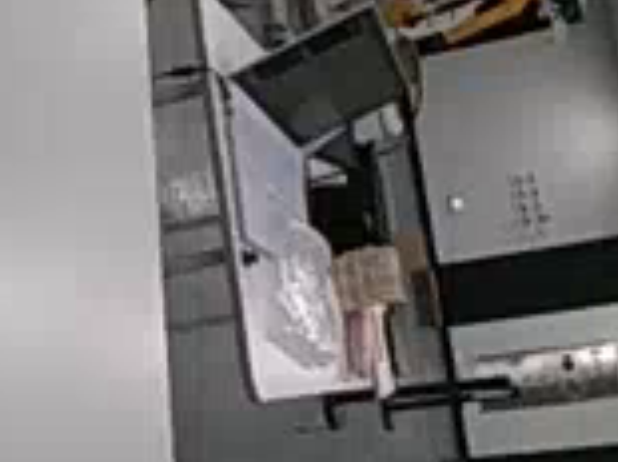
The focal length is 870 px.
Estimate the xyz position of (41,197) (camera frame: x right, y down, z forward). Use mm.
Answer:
(-150, -19, 473)

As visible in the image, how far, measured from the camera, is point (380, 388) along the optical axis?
1905 millimetres

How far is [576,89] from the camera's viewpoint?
877.7cm

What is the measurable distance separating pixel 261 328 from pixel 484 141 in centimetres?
807.4

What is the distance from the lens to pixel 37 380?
440 mm

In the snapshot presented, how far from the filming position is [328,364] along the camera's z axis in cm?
149.2

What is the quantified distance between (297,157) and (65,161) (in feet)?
3.352

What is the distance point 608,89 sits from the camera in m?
8.718

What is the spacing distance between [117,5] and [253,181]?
2.082 ft

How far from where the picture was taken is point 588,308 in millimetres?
9228

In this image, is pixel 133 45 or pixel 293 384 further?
pixel 293 384

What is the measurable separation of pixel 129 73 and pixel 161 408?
240mm

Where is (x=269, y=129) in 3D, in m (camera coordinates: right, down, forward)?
(-0.067, -0.164, 1.384)

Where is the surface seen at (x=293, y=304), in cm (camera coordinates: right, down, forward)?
(-2.7, 10.8, 129.6)

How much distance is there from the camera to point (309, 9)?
5.507m

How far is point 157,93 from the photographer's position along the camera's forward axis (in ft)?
3.963

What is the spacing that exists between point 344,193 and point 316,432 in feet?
9.646

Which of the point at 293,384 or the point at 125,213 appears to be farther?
the point at 293,384

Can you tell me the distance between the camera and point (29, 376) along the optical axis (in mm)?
433

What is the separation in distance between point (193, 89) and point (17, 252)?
84.1 cm
